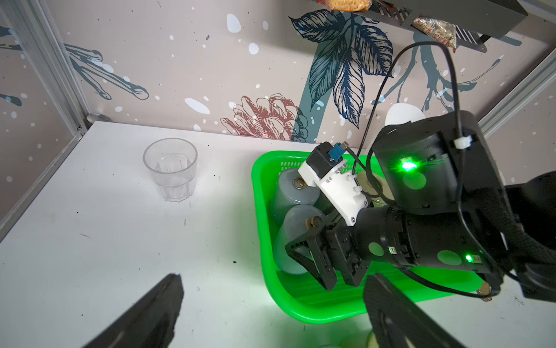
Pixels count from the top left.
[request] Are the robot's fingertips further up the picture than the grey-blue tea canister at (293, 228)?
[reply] no
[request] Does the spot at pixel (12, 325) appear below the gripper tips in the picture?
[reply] yes
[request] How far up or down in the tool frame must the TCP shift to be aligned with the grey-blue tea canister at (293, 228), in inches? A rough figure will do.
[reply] down by 4 in
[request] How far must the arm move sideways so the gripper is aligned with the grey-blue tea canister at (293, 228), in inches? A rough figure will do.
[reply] right by 1 in
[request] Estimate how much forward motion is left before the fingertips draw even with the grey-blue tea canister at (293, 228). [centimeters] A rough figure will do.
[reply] roughly 15 cm
